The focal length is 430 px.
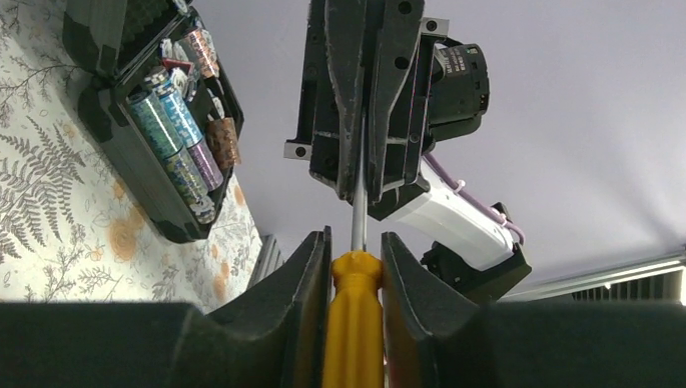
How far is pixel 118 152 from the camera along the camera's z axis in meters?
0.461

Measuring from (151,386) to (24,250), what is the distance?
1.289 feet

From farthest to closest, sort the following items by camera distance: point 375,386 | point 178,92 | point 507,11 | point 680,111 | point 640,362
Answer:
1. point 680,111
2. point 507,11
3. point 178,92
4. point 375,386
5. point 640,362

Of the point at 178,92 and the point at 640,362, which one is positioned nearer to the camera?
the point at 640,362

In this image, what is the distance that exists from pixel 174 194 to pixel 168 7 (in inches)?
10.70

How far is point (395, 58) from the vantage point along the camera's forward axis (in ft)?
0.690

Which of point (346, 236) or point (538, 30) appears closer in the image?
point (538, 30)

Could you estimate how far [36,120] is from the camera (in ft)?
1.268

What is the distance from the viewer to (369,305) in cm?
11.8

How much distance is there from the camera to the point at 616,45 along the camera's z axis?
0.773 metres

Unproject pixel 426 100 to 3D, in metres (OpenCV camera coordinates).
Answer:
(0.047, -0.053, 0.238)

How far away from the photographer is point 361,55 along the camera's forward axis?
212 mm

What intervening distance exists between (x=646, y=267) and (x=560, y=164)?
0.370 m

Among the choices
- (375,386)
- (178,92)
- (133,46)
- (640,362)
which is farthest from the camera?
(178,92)

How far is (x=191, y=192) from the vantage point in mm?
518

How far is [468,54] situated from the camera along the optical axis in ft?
1.012

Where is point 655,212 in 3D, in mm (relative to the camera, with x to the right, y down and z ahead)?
(707, 42, 937)

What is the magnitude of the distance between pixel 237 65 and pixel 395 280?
30.67 inches

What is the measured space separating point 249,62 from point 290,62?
76mm

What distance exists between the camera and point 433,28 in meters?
0.240

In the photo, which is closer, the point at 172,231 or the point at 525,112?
the point at 172,231

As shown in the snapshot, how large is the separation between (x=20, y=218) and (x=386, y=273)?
354mm

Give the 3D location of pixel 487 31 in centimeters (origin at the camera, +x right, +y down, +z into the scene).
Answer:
(26.3, -29.7, 76.4)
